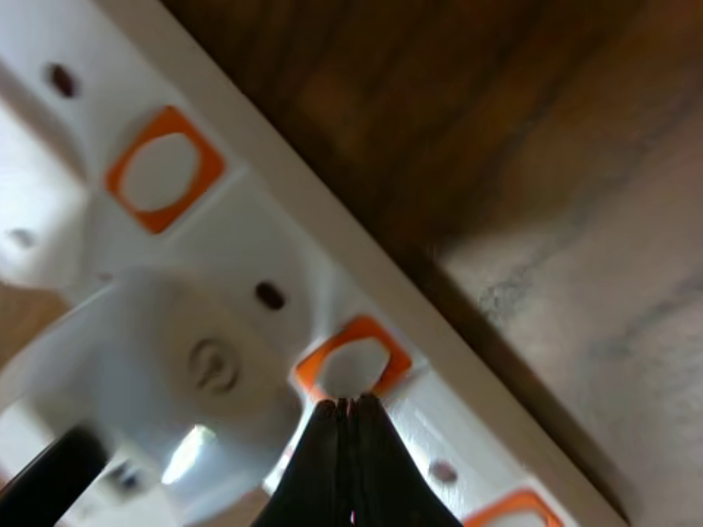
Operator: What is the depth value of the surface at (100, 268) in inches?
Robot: 4.1 in.
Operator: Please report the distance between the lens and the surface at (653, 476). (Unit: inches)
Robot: 4.6 in.
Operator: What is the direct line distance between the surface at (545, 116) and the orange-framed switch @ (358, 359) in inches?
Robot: 2.3 in.
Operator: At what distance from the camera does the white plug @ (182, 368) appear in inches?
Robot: 2.9 in.
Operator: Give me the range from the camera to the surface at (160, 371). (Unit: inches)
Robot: 2.8 in.
